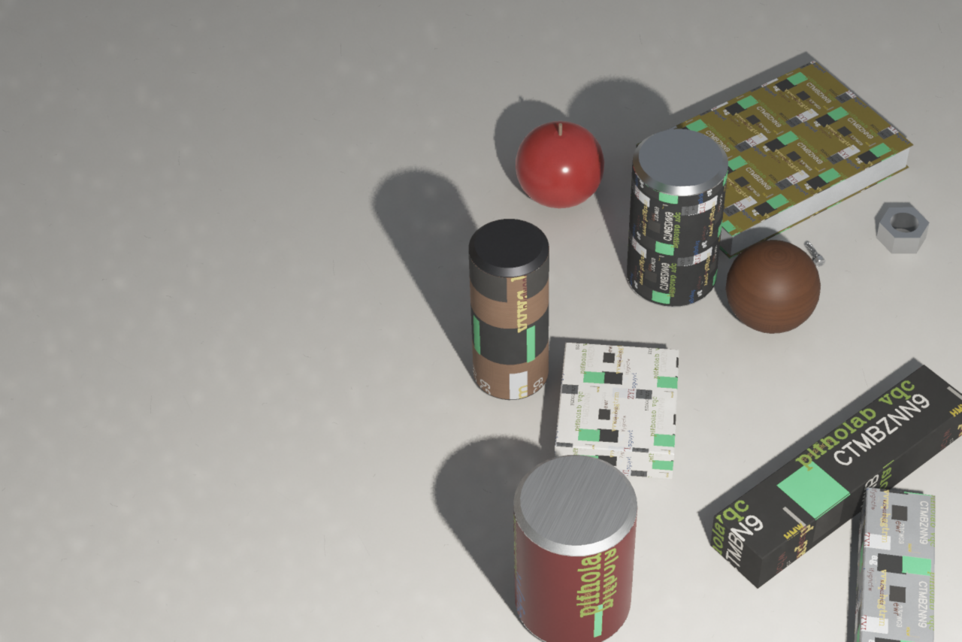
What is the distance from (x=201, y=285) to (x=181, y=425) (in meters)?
0.133

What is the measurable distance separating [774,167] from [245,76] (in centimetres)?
44.4

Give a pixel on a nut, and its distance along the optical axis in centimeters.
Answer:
(904,222), 139.4 centimeters

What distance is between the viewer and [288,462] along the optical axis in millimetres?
1265

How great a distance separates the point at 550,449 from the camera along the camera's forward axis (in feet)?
4.159

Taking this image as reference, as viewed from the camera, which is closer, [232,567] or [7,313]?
[232,567]

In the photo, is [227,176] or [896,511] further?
[227,176]

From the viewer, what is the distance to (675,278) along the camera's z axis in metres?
1.323

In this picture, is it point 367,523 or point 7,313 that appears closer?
point 367,523

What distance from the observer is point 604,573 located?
1103mm

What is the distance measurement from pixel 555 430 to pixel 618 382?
0.055 metres

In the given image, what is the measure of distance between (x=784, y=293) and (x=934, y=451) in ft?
0.484

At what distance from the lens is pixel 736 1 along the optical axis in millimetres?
1583

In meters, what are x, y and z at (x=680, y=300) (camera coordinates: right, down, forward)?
(0.144, -0.015, 1.341)

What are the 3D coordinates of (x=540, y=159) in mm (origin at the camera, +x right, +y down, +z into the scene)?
(44, -120, 1380)

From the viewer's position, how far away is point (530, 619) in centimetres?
115.6

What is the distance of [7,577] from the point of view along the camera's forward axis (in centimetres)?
120.8

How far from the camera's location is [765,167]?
141.2 cm

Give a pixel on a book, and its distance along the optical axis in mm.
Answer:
(796, 152), 1421 mm
